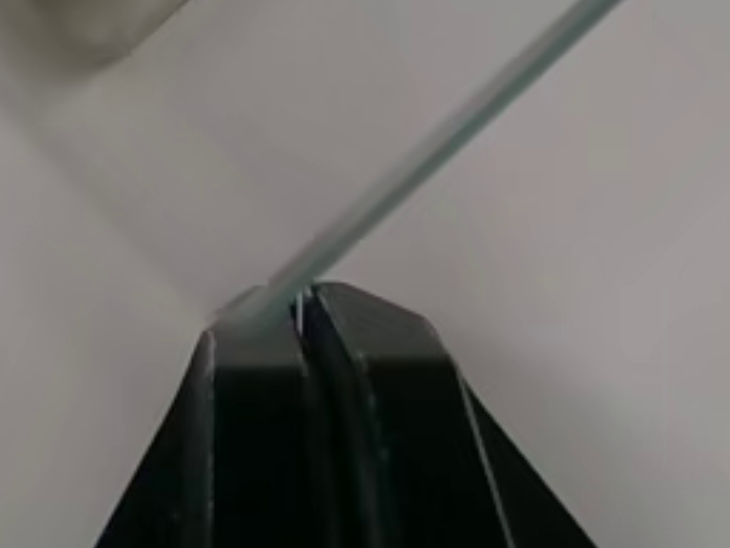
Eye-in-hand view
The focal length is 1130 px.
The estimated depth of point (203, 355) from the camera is 7.9 centimeters.
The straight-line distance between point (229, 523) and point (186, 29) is 7.3 centimeters.
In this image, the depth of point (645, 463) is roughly 9.8 centimeters.
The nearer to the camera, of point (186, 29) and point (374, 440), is point (374, 440).
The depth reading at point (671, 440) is 9.9 centimeters.
